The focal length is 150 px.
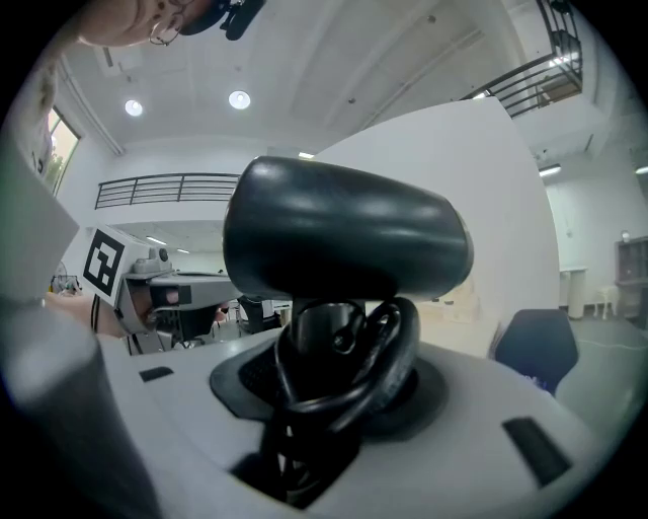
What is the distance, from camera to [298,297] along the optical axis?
80 millimetres

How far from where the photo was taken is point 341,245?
69mm

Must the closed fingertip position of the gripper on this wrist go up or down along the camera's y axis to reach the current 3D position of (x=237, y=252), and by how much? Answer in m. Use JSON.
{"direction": "up", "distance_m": 0.055}

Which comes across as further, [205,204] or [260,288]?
[205,204]

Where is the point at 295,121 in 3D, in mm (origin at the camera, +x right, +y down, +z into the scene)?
(-830, -3612, 3267)

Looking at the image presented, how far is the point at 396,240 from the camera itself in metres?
0.072

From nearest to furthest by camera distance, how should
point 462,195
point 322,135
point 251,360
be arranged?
point 251,360 → point 462,195 → point 322,135

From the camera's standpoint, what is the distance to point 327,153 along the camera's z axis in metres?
2.055

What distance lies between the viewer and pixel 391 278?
0.079 meters

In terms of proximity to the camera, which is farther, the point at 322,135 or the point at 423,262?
the point at 322,135

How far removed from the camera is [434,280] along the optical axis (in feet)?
0.272

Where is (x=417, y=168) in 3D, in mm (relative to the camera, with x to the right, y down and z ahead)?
(638, -610, 890)

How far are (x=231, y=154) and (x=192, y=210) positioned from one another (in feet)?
5.992

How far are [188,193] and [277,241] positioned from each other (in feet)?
13.629

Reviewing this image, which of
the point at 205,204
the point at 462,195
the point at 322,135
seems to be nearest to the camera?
the point at 462,195

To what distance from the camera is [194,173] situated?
2650 millimetres

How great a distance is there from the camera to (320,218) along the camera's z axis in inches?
2.57

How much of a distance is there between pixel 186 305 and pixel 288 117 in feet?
15.788

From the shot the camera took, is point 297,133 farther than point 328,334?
Yes

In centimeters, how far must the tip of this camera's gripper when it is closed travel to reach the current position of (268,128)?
491.4

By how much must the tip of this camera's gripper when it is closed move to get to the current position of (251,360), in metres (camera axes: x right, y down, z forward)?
(-0.030, -0.002, -0.044)

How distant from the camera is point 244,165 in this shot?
3398 mm

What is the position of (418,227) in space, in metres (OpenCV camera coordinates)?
(0.049, -0.015, 0.074)

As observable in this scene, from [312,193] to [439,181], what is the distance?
108.5 cm

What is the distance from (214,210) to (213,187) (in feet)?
2.023

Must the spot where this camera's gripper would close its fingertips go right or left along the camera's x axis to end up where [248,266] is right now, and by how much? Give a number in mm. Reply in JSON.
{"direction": "left", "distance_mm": 30}

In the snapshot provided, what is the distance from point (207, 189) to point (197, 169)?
62.2cm
